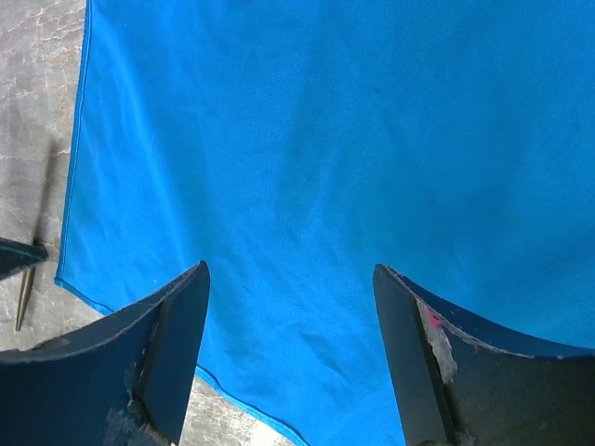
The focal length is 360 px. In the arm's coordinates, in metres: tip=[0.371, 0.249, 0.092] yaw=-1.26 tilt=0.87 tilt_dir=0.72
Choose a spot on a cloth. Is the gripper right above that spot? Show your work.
Cloth: at (292, 144)
Going straight down, the gripper lands at: (347, 247)
Offset right in the image: about -0.035 m
Offset up in the image: about 0.064 m
Image right, in the arm's axes = (cos(yaw), sin(yaw)) = (cos(-1.26), sin(-1.26)) = (0.306, -0.952)
Image up, in the arm's axes = (-sin(yaw), cos(yaw)) = (0.952, 0.306)
Move = offset right * image right + offset up * image up = -0.035 * (0.306, -0.952) + 0.064 * (0.952, 0.306) = (0.050, 0.053) m
Goal = tip + move = (0.371, 0.249) + (0.050, 0.053) = (0.421, 0.302) m
Distance to move = sqrt(0.050^2 + 0.053^2) = 0.073 m
Lined up (within 0.02 m)? 0.073 >= 0.02, so no
